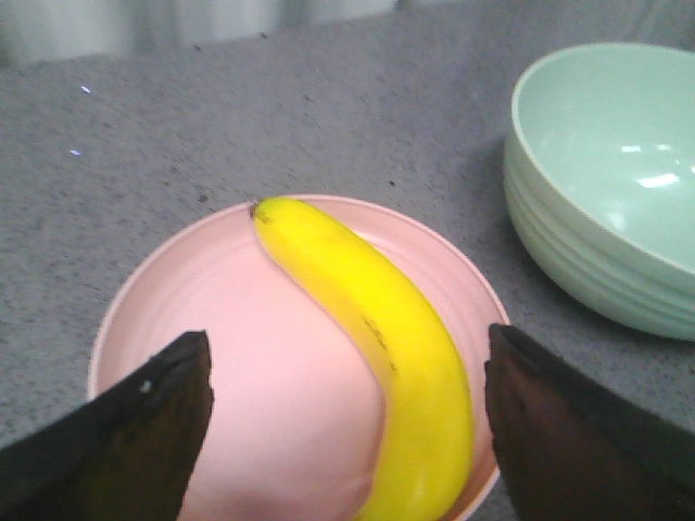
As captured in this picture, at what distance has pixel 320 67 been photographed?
0.476 meters

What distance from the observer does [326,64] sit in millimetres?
481

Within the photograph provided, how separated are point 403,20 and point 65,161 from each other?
357 millimetres

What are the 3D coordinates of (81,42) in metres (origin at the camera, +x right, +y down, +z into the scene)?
(-0.225, -0.166, 0.457)

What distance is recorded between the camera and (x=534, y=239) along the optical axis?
0.277m

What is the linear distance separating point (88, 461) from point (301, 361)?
0.705ft

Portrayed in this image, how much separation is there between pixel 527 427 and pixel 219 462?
17.7 cm

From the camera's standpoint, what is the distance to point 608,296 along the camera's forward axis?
24.9cm

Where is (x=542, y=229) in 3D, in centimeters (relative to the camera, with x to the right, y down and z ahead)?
(9.5, -0.4, 26.3)

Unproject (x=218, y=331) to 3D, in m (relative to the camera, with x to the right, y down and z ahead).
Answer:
(-0.068, 0.049, 0.281)

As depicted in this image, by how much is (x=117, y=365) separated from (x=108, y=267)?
8.1cm

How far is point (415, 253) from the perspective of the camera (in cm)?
30.9

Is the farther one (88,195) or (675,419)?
(88,195)

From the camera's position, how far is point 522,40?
546 millimetres

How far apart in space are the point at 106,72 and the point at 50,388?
0.929 feet

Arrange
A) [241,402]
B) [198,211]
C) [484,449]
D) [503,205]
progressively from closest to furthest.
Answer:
1. [484,449]
2. [241,402]
3. [198,211]
4. [503,205]

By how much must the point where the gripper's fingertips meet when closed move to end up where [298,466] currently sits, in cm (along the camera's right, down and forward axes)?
(-2.2, 6.7, 12.2)

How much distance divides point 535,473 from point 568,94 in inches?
11.62

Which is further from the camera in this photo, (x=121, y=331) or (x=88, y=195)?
(x=88, y=195)

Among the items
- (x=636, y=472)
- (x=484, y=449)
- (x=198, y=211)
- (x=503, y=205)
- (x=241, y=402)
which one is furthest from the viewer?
(x=503, y=205)

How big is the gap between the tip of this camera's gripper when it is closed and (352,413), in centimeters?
15.1

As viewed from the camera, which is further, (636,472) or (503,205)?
(503,205)

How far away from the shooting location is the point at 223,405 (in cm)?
25.5

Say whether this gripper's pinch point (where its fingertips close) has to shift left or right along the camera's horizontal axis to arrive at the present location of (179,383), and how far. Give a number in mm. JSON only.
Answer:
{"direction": "left", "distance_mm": 28}

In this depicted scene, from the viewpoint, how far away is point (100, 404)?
0.262 feet

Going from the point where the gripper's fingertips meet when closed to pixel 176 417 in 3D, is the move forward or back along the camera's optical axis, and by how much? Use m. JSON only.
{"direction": "back", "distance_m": 0.025}

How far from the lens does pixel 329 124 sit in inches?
16.52
